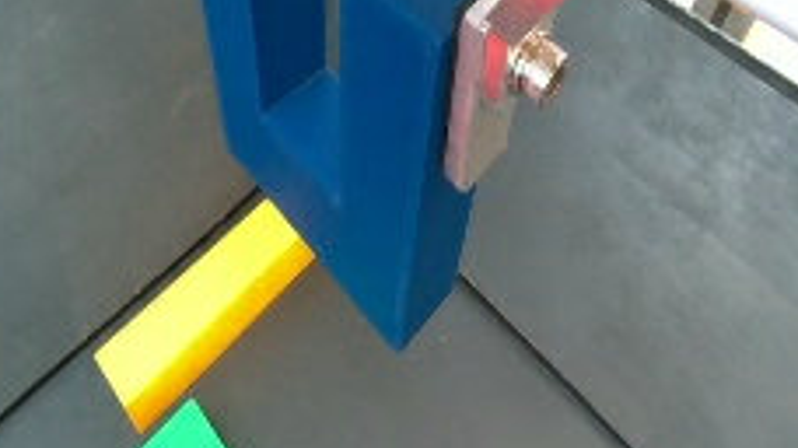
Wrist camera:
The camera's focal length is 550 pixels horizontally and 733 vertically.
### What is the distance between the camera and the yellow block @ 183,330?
The depth is 36.4 centimetres.

